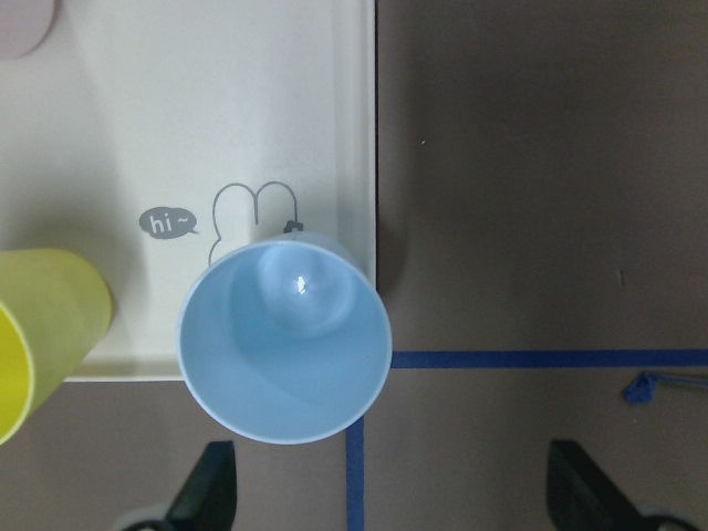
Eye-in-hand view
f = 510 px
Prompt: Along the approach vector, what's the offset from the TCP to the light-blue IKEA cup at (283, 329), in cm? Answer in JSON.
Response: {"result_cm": 10.3}

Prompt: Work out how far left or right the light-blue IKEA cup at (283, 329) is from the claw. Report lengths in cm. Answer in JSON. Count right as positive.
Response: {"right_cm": -5.0}

